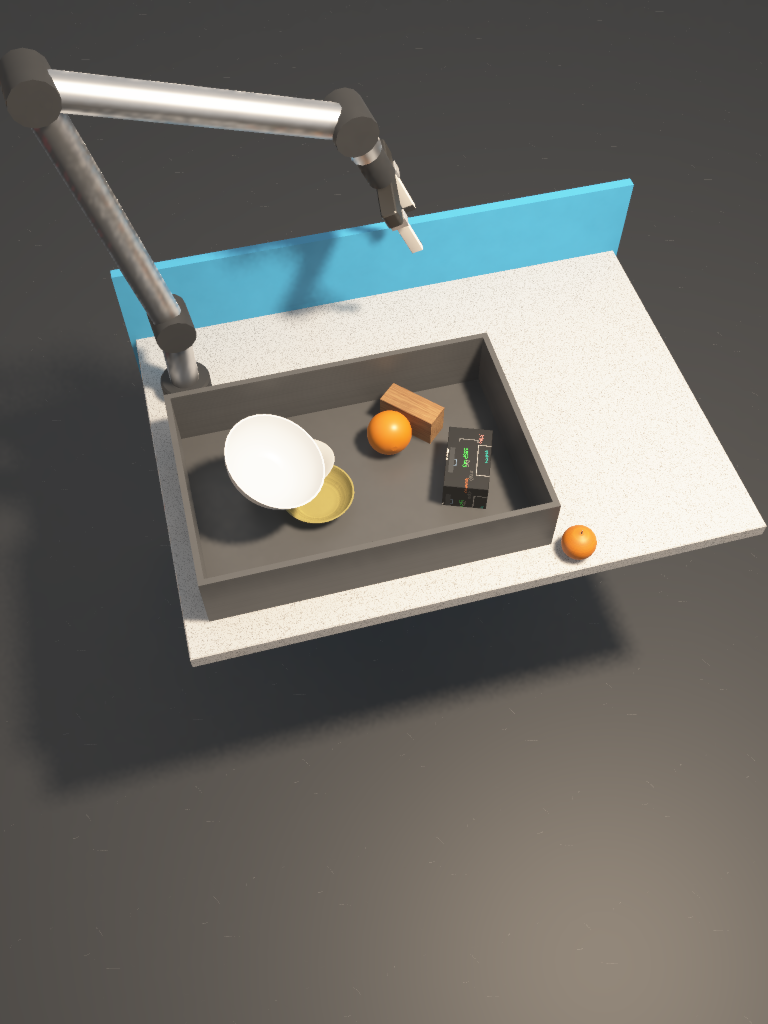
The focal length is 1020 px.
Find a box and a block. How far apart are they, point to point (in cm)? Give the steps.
Box: pixel (467, 467), depth ≈ 178.2 cm
Block: pixel (415, 411), depth ≈ 185.2 cm
Difference across the image ≈ 13.8 cm
Depth difference = 185.2 - 178.2 = 7.0 cm
Distance = sqrt(difference across the image^2 + depth difference^2) = sqrt(13.8^2 + 7.0^2) = 15.5 cm
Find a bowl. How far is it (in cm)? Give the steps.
Position in the image: (274, 462)
Edge pixels: (225, 462), (323, 462)
Apparent size = 323 - 225 = 98 px
Physical size ≈ 16.6 cm
Depth = focal length * physical size / apparent size = 1020 * 16.6 / 98 = 172.8 cm
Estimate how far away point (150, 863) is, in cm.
215.1
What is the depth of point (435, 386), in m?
1.96
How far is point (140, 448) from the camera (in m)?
2.76
